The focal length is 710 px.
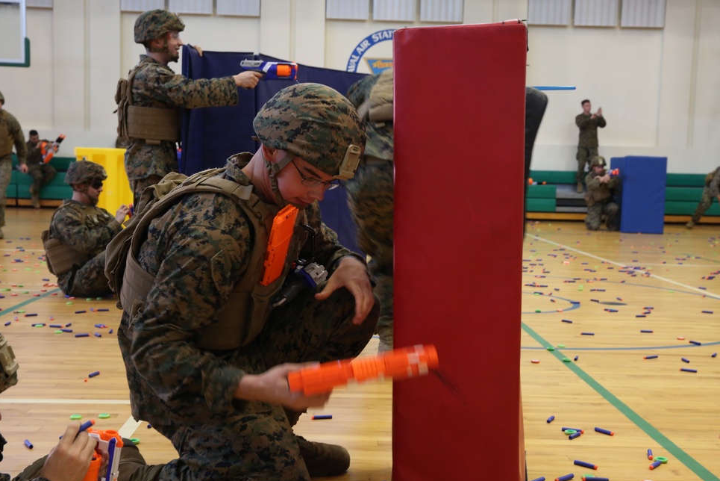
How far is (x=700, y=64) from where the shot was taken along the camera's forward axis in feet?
41.5

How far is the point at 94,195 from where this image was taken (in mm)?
4951

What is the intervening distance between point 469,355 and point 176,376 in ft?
2.28

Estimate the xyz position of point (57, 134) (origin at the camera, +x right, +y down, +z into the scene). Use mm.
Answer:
(-5316, -1853, 12530)

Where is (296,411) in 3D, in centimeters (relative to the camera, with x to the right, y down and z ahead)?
(-19, 50, 210)

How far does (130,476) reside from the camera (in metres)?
1.89

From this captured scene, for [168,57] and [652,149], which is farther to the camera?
[652,149]

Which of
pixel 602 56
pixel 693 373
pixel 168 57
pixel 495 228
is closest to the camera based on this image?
pixel 495 228

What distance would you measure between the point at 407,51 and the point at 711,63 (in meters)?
12.8

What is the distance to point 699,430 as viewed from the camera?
2.59 metres

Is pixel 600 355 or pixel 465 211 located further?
pixel 600 355

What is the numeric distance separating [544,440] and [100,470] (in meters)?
1.50

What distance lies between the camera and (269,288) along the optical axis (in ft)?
5.89

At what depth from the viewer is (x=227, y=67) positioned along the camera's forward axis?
4.68 metres

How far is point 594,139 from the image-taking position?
1239 centimetres

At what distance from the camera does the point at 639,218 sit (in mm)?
10813

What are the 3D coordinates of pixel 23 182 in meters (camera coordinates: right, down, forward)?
(-5.73, -0.98, 12.16)

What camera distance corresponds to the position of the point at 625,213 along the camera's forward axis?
427 inches

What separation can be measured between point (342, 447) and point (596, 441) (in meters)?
0.90

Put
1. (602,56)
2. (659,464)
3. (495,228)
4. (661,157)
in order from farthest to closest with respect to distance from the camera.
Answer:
(602,56), (661,157), (659,464), (495,228)

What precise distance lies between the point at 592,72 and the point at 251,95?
9.55 meters

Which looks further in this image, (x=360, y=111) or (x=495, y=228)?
(x=360, y=111)

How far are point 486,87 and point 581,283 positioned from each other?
458 cm
